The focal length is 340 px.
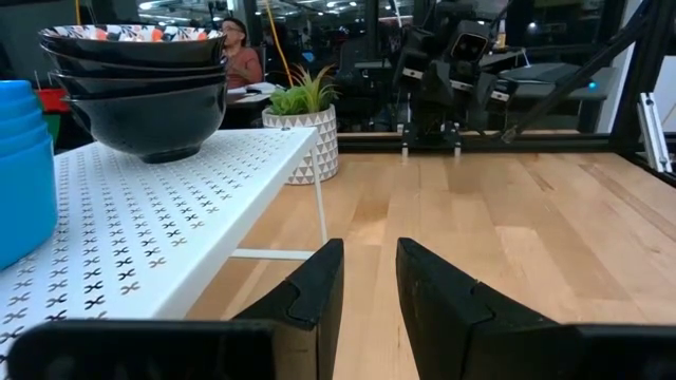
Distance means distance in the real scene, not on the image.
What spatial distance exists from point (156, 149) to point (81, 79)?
61 mm

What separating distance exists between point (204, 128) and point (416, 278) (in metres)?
0.23

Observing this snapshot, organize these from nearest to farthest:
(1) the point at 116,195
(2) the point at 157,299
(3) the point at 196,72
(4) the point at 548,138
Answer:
(2) the point at 157,299, (1) the point at 116,195, (3) the point at 196,72, (4) the point at 548,138

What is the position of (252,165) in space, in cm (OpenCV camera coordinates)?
(-6.5, -2.1, 25.1)

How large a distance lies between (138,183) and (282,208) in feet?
0.98

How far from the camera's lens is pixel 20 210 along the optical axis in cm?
14.9

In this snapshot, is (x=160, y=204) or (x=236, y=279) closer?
(x=160, y=204)

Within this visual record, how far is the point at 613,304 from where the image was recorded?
0.31m

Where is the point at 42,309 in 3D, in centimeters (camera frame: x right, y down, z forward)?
(-10.5, 4.1, 12.0)

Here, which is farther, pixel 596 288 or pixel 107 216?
pixel 596 288

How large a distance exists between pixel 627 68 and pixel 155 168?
77.8cm

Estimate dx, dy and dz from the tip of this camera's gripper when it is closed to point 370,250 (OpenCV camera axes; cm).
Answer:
(2.5, 4.8, 29.8)

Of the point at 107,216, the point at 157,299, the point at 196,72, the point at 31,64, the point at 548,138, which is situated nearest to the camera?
the point at 157,299

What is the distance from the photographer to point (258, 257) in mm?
410

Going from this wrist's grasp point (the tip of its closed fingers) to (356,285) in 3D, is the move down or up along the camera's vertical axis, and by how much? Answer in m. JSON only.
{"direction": "down", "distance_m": 0.075}

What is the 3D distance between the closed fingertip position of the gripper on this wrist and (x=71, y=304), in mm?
110

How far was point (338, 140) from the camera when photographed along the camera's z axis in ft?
2.60

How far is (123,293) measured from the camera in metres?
0.12

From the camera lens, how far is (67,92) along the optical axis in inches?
9.05

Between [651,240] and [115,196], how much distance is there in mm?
531

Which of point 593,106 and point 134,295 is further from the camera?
point 593,106

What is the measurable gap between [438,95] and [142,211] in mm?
455

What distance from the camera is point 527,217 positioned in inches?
17.78

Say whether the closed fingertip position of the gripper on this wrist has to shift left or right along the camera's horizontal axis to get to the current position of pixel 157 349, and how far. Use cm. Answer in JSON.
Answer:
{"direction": "left", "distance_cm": 2.9}

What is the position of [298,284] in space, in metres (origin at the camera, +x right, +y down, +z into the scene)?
(-0.009, 0.019, 0.072)

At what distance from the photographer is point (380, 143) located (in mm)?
757

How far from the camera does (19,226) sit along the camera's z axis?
14.9 centimetres
